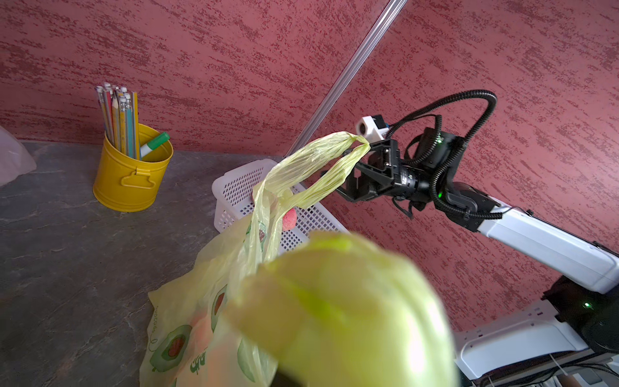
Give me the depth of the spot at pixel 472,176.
The spot at pixel 472,176 sits about 674 millimeters away.
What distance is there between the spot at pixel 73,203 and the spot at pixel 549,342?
I get 791 millimeters.
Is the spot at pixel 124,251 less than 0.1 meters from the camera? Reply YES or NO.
NO
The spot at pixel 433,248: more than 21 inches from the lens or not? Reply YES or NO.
YES
